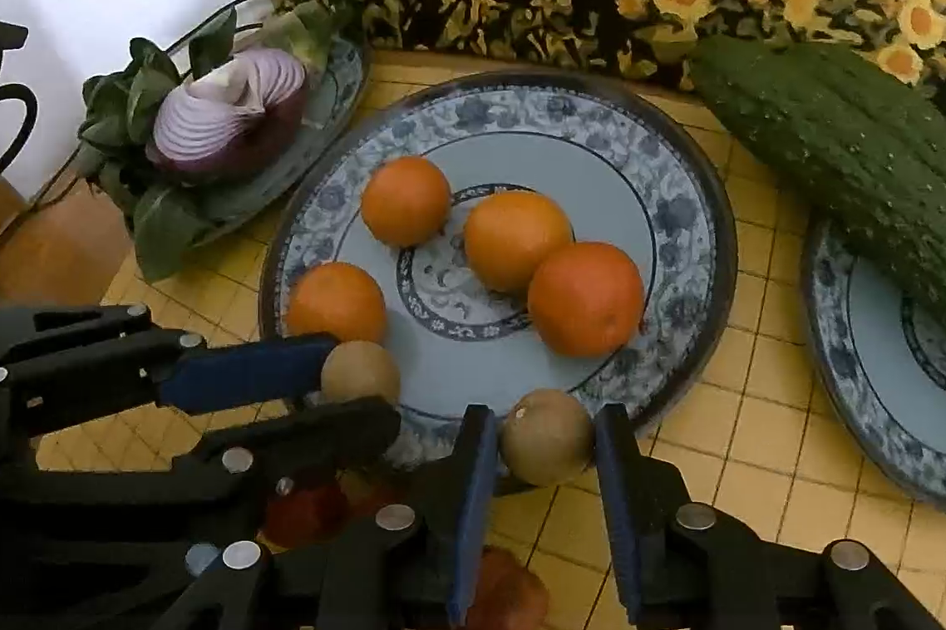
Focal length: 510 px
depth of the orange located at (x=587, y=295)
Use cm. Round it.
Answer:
It's 14 cm away.
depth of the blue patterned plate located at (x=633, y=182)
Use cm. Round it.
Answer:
It's 19 cm away.
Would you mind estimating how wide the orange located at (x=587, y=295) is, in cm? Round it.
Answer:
Roughly 3 cm.
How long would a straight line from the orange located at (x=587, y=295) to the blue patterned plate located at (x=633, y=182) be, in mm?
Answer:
Straight line: 70 mm.
